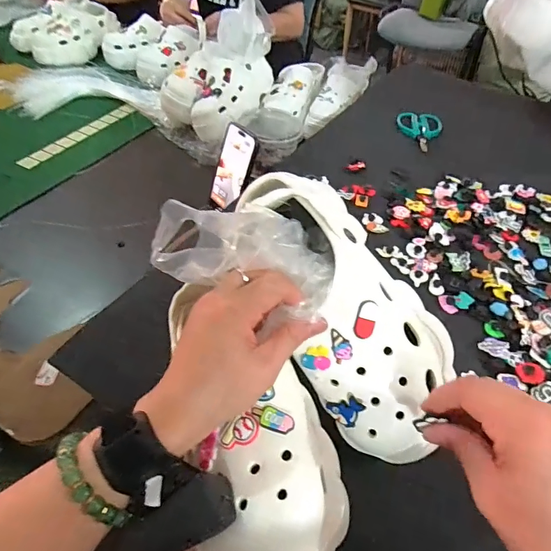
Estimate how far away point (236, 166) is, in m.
0.720
